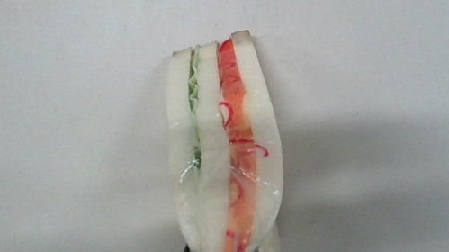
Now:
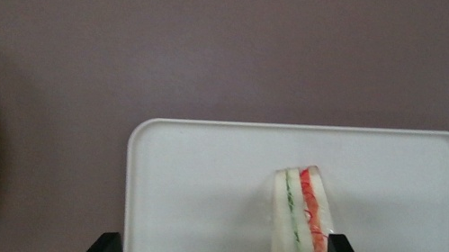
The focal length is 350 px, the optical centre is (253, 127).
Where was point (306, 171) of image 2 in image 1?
[228, 42]
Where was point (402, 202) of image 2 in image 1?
[410, 67]
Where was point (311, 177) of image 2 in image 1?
[238, 50]
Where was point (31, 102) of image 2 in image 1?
out of view
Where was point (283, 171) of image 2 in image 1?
[187, 50]
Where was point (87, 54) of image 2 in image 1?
out of view
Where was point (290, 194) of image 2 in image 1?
[198, 84]
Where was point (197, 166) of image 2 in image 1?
[30, 66]
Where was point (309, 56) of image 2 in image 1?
out of view
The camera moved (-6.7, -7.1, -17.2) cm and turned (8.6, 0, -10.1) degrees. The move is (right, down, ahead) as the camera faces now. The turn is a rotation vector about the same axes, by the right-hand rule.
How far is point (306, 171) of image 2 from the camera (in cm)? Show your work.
Match in image 1: (228, 42)
Lens distortion: small
Without the rotation = (228, 42) rotated by (-8.6, 0, 10.1) degrees = (239, 93)
Shift in y = 93 - 171 = -78 px
Pixels from centre = 93 - 127 = -34 px
Depth = (focal length × move down - pixels from centre × move ahead) / shift = (350 × (-7.1) - (-34) × (-17.2)) / (-78) = (-2485 - 584.8) / (-78) = -3069.8 / (-78) = 39.4 cm
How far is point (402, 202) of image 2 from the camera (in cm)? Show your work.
Match in image 1: (410, 67)
Lens distortion: small
Without the rotation = (410, 67) rotated by (-8.6, 0, 10.1) degrees = (412, 148)
Shift in y = 148 - 202 = -54 px
Pixels from centre = 148 - 127 = 21 px
Depth = (focal length × move down - pixels from centre × move ahead) / shift = (350 × (-7.1) - 21 × (-17.2)) / (-54) = (-2485 - (-361.2)) / (-54) = -2123.8 / (-54) = 39.3 cm
